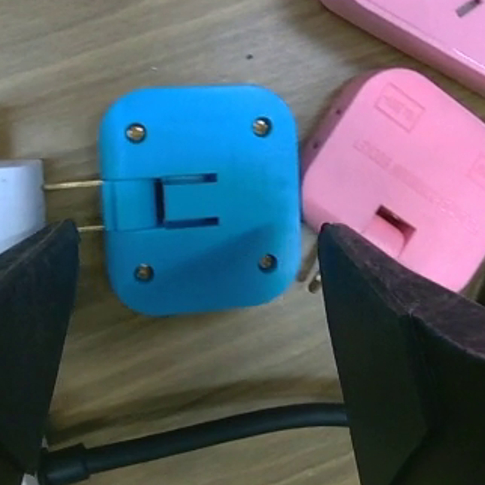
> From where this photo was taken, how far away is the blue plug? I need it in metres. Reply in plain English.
The distance between the lens and the blue plug is 0.165 meters.
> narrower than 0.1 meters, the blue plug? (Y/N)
Y
